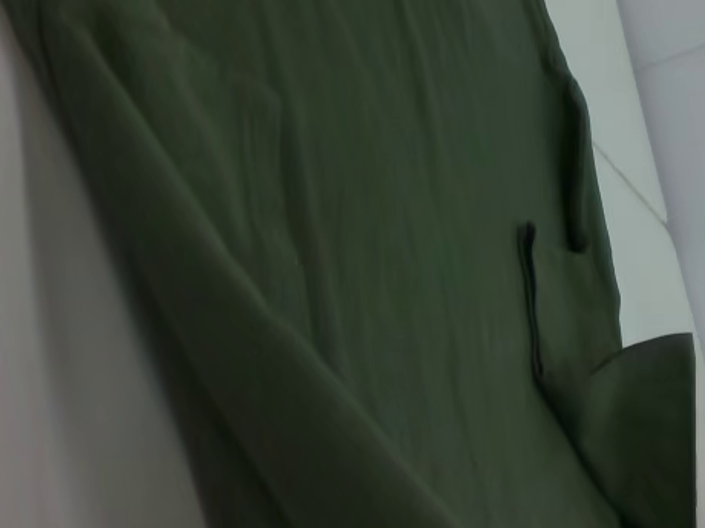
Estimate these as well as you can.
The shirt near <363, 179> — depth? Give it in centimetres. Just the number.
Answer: 35.1
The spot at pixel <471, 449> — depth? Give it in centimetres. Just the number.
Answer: 36.7
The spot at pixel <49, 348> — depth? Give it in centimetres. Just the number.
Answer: 20.6
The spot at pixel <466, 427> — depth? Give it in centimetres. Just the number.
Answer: 37.0
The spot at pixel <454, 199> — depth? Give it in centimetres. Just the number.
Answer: 42.8
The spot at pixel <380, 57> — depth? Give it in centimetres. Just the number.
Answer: 39.9
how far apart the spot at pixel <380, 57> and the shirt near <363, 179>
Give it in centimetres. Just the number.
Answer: 7.5
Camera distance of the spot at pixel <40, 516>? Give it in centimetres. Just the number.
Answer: 19.1
